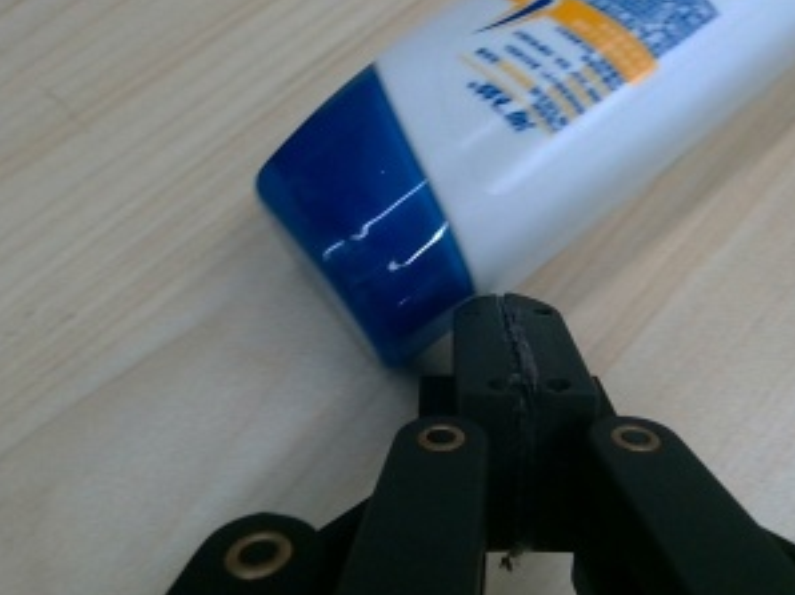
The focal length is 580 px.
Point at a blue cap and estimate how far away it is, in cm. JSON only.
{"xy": [345, 193], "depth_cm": 10.0}
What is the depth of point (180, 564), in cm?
10.9
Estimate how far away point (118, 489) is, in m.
0.114
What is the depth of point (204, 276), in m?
0.129
